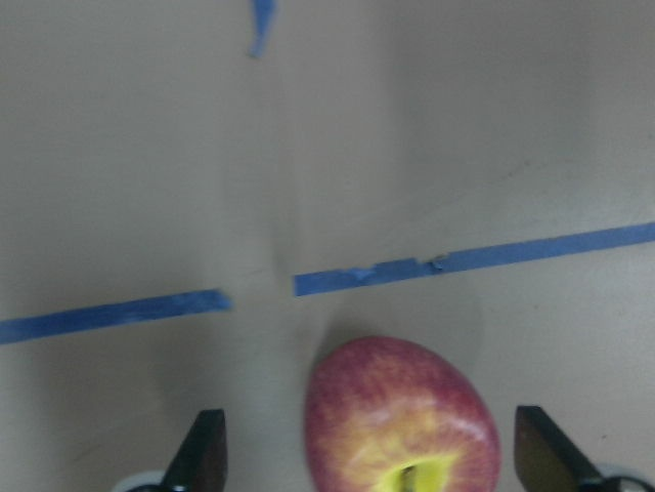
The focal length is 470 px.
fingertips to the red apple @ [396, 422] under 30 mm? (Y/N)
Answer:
Y
